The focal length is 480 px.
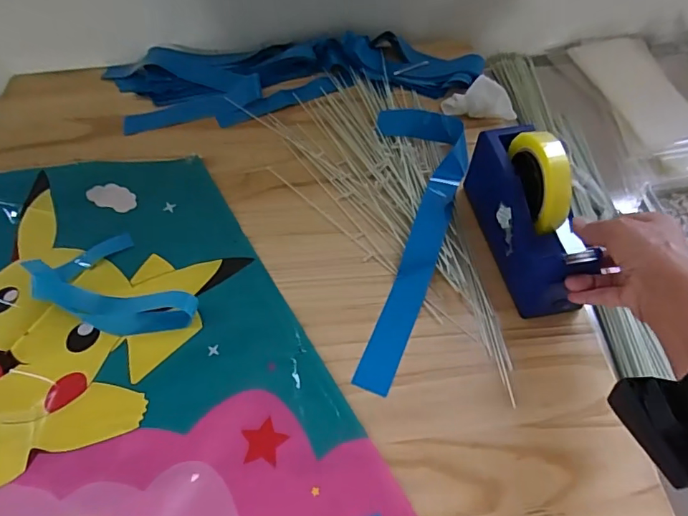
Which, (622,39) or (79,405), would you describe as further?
(622,39)

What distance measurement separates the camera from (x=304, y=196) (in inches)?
24.90

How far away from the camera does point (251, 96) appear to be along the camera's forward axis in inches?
29.27

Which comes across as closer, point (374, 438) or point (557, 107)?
point (374, 438)

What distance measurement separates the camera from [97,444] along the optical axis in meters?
0.462

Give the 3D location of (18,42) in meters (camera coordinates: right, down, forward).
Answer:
(-0.535, -0.354, 0.795)

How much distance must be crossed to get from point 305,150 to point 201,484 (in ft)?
1.432

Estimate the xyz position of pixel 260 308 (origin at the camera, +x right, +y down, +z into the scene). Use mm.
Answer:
(-92, 56, 536)

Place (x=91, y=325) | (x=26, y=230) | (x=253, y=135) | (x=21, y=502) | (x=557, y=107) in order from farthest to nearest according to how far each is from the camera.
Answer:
(x=557, y=107) > (x=253, y=135) > (x=26, y=230) > (x=91, y=325) > (x=21, y=502)

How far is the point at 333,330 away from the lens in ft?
1.712

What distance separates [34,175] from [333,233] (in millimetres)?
424

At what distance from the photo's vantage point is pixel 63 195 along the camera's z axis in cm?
63.7

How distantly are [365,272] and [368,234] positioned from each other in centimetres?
5.5

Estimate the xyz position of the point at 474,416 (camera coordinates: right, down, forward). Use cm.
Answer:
(12.5, 15.2, 46.6)

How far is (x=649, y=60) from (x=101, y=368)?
0.952 metres

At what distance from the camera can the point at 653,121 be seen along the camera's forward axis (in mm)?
746

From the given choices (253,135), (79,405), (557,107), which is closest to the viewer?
(79,405)

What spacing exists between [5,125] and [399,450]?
2.367 feet

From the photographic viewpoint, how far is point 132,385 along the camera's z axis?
0.492 metres

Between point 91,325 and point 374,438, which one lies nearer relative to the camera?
point 374,438

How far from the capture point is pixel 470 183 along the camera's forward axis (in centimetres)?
60.8

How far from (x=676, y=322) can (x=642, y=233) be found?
0.249ft

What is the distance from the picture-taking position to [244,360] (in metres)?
0.505
